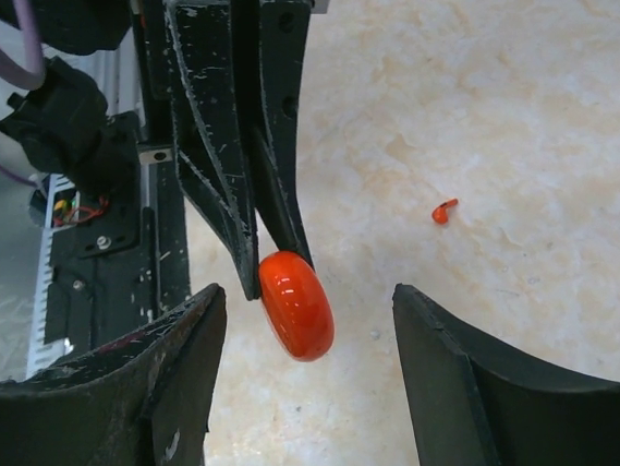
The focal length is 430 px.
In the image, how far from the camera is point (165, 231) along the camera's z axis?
18.63 inches

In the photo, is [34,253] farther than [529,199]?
Yes

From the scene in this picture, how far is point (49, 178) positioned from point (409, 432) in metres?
0.500

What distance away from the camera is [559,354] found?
1.097 ft

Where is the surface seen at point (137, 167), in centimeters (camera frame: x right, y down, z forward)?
(-20.0, -7.6, 50.2)

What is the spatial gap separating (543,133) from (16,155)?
25.10 inches

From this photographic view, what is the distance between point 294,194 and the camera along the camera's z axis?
18.8cm

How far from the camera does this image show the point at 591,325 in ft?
1.113

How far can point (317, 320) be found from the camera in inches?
6.77

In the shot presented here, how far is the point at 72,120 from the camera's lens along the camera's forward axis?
0.398 meters

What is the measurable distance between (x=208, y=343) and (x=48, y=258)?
0.437 metres

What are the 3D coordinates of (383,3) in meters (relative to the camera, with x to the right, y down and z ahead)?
(0.099, -0.308, 0.570)

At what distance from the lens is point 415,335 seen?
0.379 ft

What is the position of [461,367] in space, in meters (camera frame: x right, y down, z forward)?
(0.029, 0.026, 0.080)

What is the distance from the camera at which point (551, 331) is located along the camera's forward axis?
1.128 feet

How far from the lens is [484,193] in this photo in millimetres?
412

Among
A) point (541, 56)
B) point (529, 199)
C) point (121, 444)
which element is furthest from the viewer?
point (541, 56)

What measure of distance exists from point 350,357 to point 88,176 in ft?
1.084

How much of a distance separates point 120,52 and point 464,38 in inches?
18.96

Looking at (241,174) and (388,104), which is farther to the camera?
(388,104)

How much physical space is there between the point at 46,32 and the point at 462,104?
389 mm

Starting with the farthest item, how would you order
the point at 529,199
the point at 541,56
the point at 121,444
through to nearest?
1. the point at 541,56
2. the point at 529,199
3. the point at 121,444

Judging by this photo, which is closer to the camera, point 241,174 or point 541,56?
point 241,174
